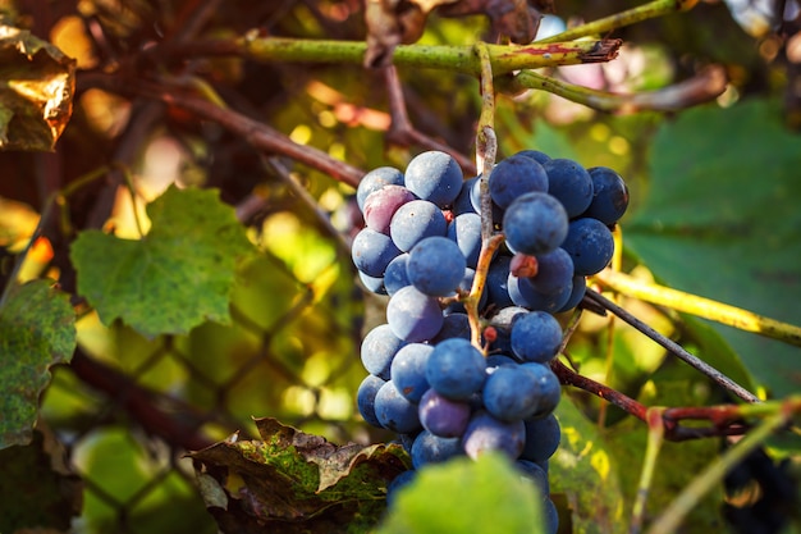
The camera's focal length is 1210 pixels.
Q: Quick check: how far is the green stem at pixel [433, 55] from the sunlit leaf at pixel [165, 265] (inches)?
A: roughly 4.7 in
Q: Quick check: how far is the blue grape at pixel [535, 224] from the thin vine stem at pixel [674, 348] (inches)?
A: roughly 2.7 in
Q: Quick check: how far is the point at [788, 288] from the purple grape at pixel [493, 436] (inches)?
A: roughly 11.7 in
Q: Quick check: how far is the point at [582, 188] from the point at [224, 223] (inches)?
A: roughly 6.6 in
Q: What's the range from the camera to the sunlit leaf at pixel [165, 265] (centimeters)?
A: roughly 40.4 cm
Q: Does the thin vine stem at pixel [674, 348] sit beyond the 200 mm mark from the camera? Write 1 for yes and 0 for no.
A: 1
